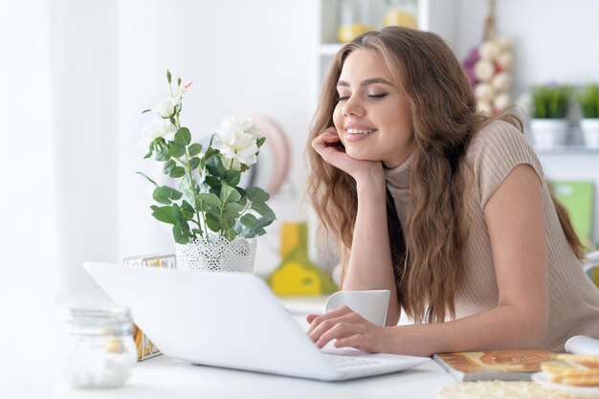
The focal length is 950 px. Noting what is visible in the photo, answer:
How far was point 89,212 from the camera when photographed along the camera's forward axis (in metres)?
3.67

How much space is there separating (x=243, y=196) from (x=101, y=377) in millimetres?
389

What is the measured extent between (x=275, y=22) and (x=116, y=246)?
1.13m

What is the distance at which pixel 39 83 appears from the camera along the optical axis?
3369 mm

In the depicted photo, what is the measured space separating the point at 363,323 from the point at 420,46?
0.65m

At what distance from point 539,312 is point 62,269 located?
2290 millimetres

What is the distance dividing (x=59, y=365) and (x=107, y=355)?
24cm

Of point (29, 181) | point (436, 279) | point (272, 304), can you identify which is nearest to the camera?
point (272, 304)

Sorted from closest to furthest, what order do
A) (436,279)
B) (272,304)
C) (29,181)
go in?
(272,304), (436,279), (29,181)

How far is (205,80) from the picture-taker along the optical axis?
3.90m

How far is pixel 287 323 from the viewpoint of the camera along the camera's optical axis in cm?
115

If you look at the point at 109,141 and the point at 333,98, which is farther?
the point at 109,141

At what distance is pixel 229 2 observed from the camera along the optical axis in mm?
3924

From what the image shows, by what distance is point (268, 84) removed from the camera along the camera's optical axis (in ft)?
12.8

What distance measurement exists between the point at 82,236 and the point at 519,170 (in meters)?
2.31

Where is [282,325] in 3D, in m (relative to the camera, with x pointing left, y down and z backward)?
(0.02, 0.15, -1.16)

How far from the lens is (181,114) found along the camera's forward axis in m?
3.85

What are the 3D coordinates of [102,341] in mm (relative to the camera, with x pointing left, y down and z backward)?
(235, 169, -1130)

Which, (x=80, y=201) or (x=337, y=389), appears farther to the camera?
(x=80, y=201)

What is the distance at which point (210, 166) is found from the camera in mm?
1423

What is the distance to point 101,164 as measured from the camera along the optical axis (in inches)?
148

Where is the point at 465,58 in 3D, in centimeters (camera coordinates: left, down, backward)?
(-65, -55, -368)

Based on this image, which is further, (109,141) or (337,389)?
(109,141)
